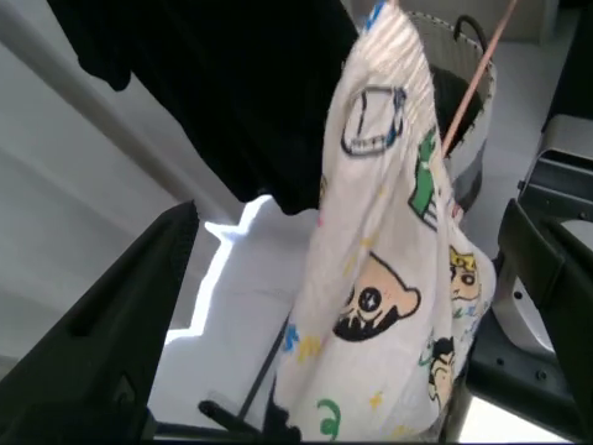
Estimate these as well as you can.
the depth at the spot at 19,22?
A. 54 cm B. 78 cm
B
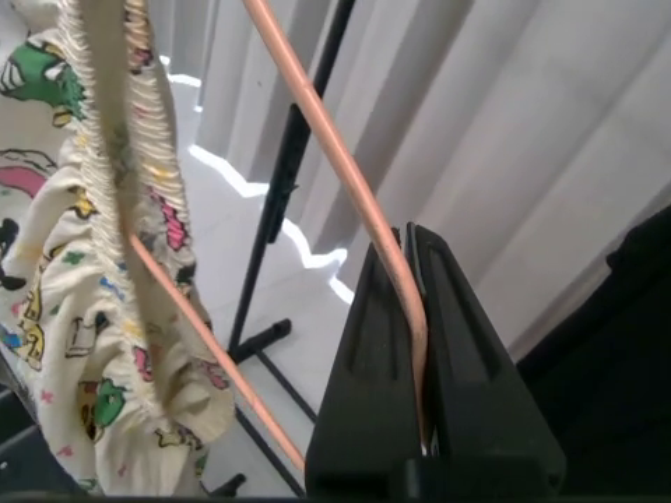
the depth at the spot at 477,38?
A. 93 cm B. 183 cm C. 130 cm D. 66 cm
A
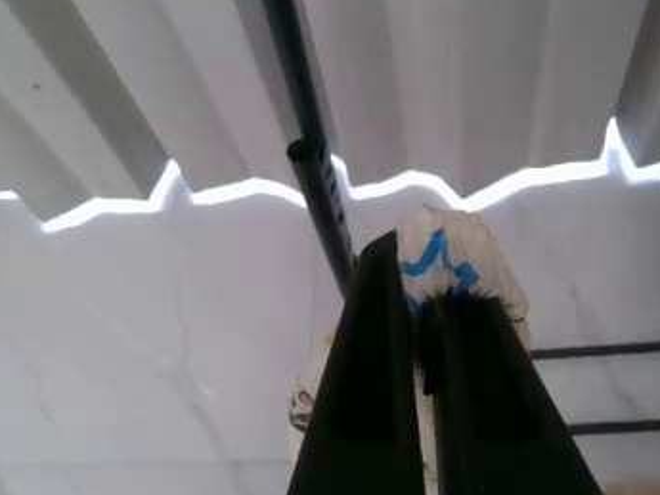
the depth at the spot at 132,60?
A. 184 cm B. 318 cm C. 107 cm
C
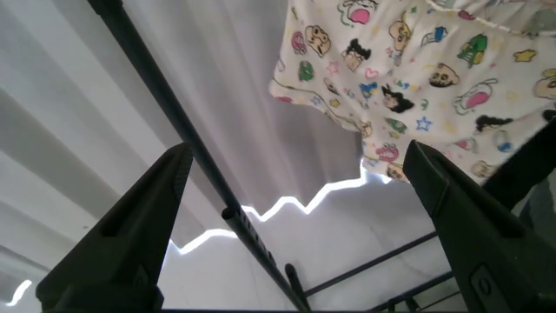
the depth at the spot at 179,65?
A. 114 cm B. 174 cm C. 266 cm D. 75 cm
D
